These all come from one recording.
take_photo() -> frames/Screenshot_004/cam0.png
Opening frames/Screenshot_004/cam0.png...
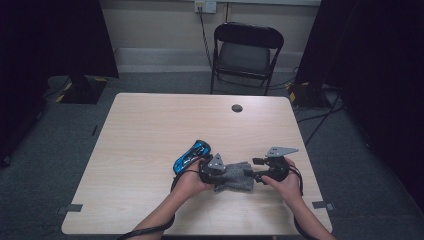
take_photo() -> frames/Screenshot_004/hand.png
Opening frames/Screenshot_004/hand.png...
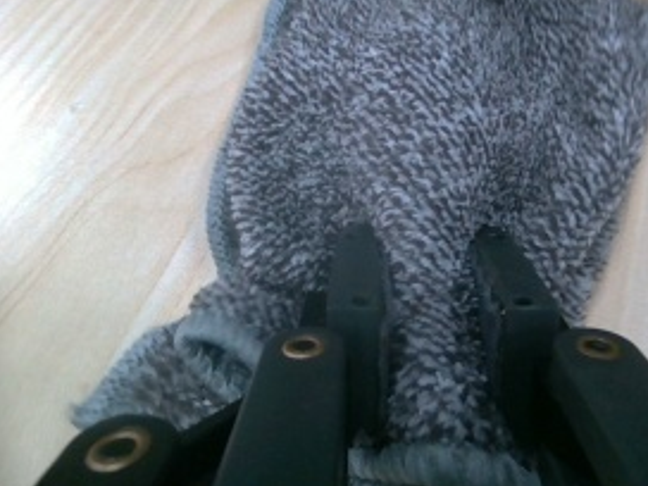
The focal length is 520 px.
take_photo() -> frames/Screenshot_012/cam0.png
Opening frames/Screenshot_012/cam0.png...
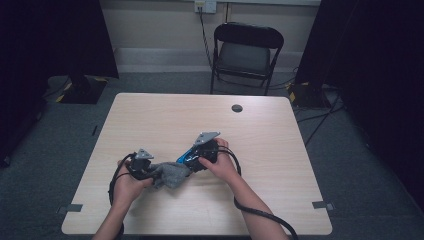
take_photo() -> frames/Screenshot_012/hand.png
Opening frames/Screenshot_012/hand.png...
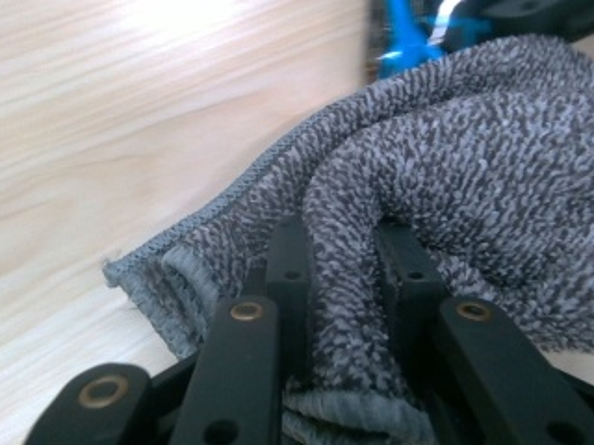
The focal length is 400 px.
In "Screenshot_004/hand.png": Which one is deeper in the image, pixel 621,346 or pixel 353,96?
Pixel 353,96.
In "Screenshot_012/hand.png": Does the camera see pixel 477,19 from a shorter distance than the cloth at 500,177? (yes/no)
No.
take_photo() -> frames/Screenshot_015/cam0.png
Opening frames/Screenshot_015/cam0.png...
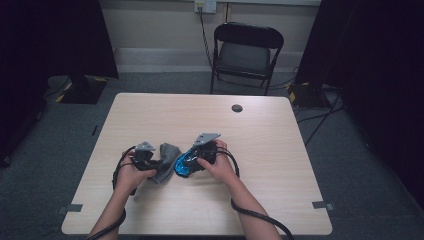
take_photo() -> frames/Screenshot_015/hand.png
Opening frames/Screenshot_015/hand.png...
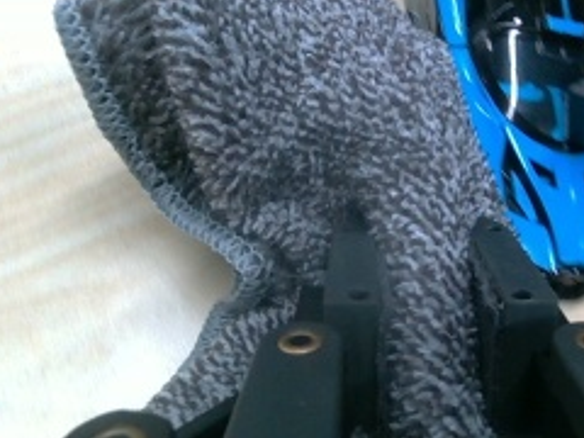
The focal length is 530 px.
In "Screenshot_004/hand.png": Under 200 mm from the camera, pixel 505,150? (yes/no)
Yes.
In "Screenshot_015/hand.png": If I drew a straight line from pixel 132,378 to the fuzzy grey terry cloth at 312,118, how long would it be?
66 mm.
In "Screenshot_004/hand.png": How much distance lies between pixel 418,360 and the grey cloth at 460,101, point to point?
56 mm.
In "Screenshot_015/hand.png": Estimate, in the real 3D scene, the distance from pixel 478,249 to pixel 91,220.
88 mm.
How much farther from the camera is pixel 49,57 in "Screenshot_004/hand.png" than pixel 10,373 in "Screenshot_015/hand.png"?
53 mm.
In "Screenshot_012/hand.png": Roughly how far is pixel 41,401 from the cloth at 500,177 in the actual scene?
128 mm.
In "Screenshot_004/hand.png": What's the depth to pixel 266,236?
99 mm.
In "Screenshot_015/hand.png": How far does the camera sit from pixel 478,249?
75 mm.
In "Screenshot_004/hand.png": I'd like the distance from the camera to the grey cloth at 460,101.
105 mm.
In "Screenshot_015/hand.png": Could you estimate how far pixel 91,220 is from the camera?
126 mm.
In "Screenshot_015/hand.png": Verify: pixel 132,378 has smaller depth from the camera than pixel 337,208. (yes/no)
No.
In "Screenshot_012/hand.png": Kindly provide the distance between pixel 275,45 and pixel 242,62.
16 mm.
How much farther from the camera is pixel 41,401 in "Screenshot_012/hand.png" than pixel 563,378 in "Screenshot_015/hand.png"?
49 mm.
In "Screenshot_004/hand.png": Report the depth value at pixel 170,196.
138 mm.
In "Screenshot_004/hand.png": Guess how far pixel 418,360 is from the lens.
80 mm.
